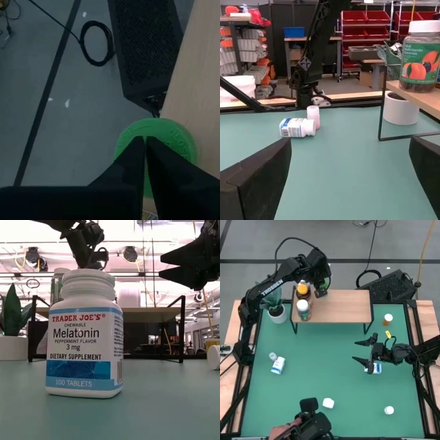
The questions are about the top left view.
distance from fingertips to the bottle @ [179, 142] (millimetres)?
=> 19
